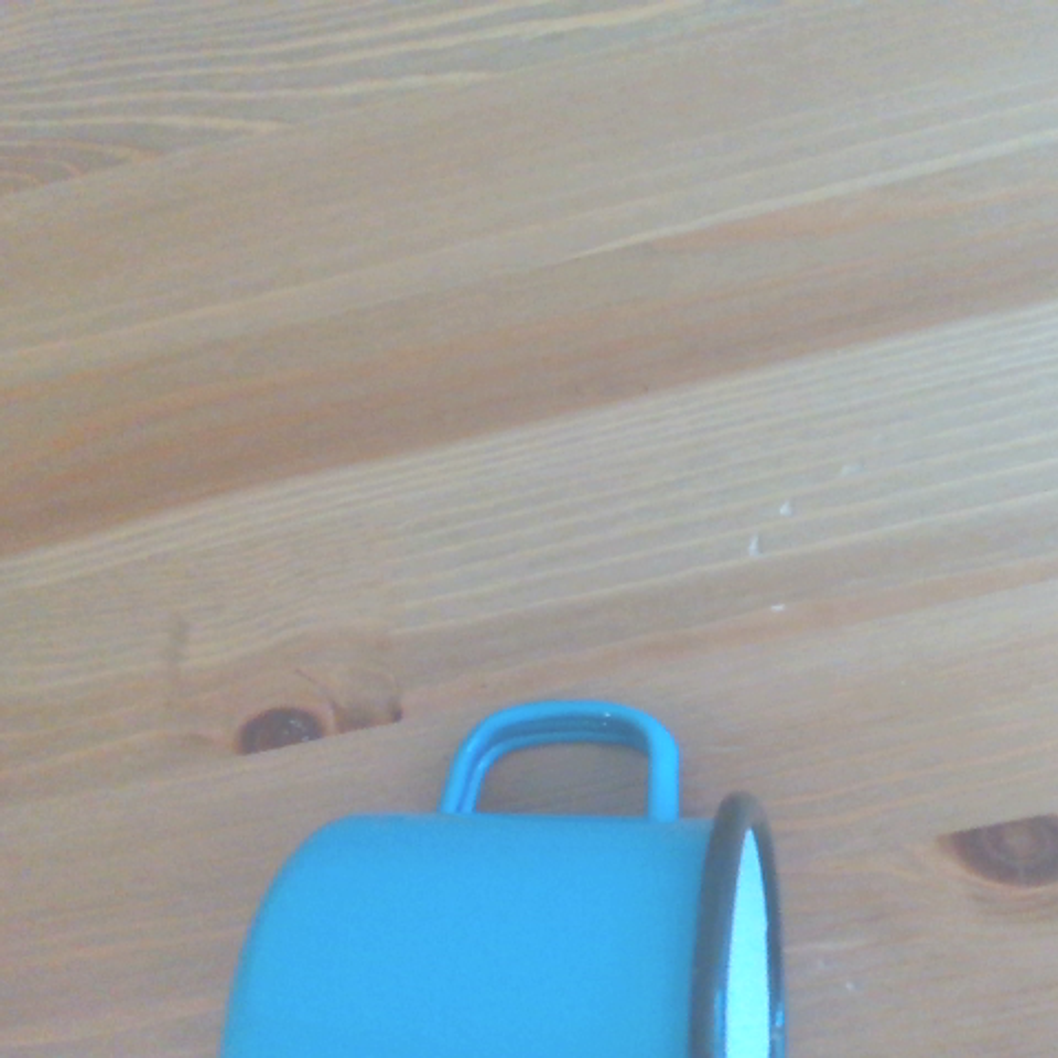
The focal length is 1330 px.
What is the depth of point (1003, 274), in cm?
28.8
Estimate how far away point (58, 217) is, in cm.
30.9
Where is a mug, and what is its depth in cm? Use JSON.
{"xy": [499, 940], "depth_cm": 20.7}
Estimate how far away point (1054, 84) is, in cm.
29.2
